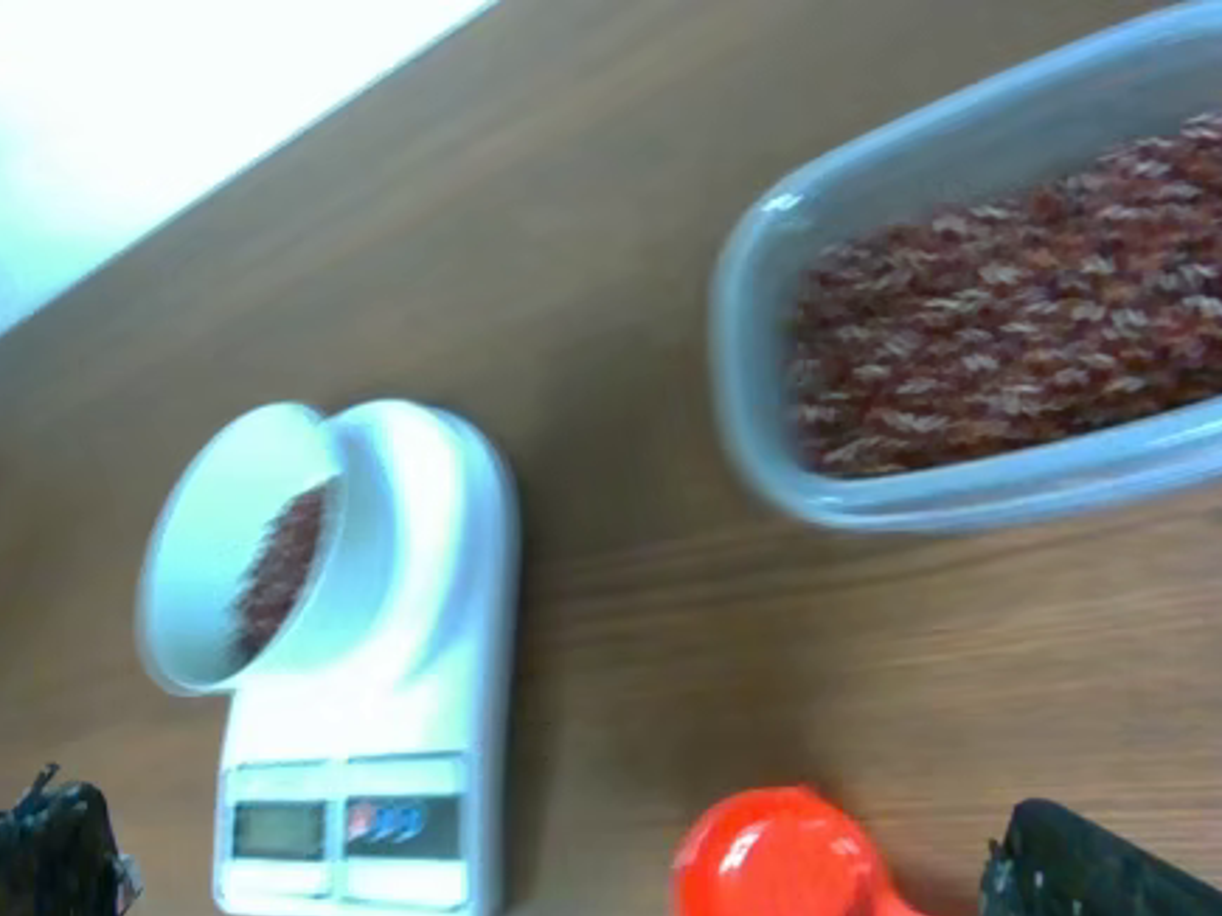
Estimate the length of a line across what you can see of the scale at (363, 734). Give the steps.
Real size ≈ 14.9 cm
Opposite edges: (145, 652), (506, 671)
Apparent size = sqrt((506 - 145)^2 + (671 - 652)^2) = 361 px
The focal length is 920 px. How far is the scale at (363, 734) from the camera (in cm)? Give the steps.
Depth = focal length * real size / apparent size = 920 * 14.9 / 361 = 38.0 cm
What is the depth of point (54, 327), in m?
0.81
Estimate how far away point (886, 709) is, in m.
0.28
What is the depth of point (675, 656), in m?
0.33
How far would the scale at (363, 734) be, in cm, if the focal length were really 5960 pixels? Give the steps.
Depth = focal length * real size / apparent size = 5960 * 14.9 / 361 = 246.0 cm
